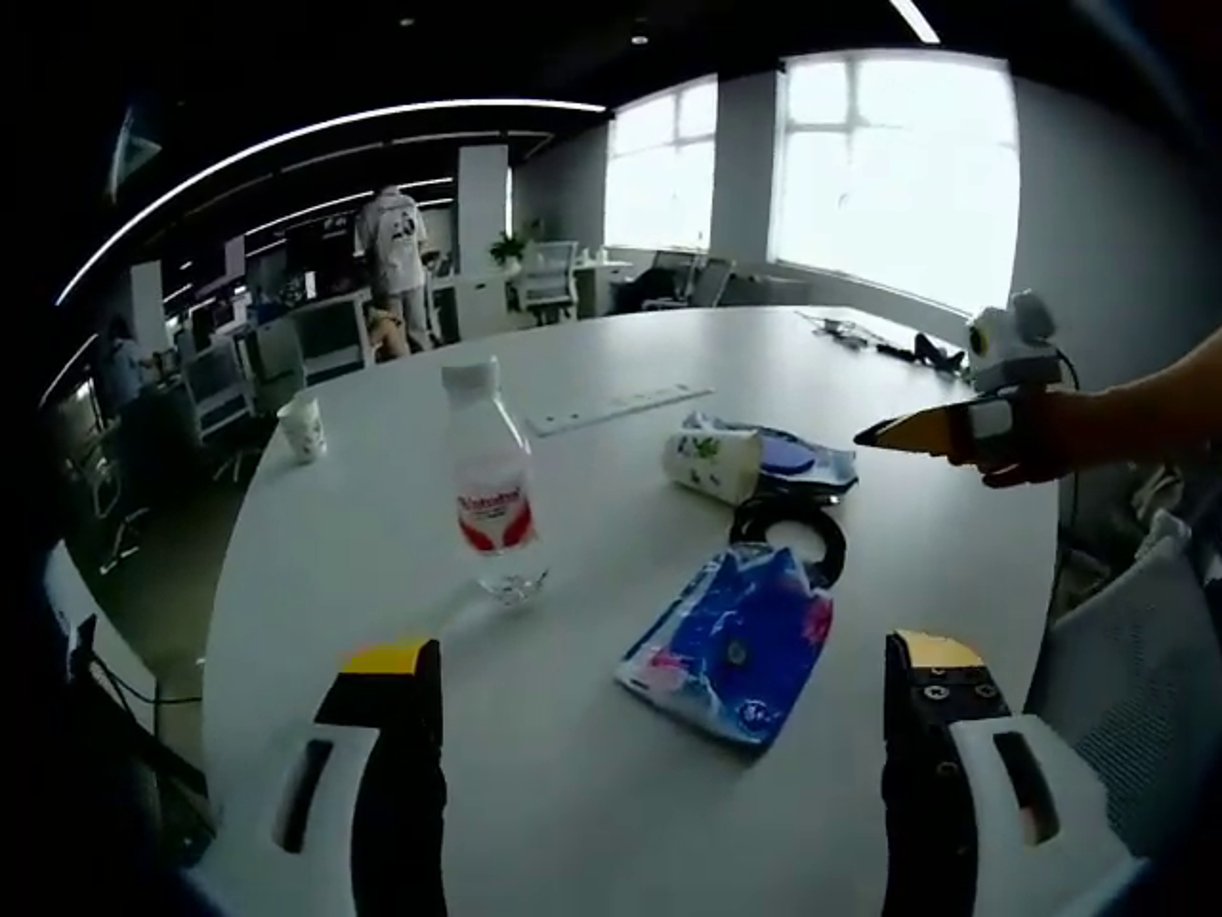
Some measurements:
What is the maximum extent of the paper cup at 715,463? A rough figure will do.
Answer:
The span of the paper cup at 715,463 along its longest direction is 0.09 metres.
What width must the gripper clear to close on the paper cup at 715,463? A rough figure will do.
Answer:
Measured across, the paper cup at 715,463 comes to 0.06 metres.
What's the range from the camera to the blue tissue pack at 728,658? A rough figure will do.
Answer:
The distance from the camera to the blue tissue pack at 728,658 comes out to 0.22 metres.
